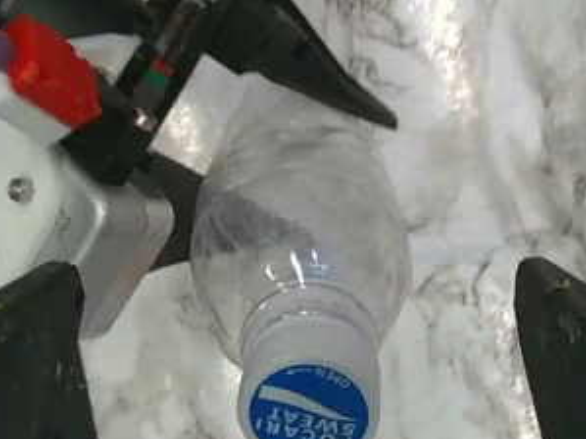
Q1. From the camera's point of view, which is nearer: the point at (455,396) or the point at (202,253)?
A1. the point at (202,253)

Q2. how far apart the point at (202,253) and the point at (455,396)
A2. 276 millimetres

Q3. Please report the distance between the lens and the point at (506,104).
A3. 423 millimetres

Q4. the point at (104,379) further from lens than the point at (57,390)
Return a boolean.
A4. true

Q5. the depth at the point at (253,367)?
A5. 159 millimetres

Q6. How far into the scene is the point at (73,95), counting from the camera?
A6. 153 millimetres

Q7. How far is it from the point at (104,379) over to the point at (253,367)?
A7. 332 millimetres

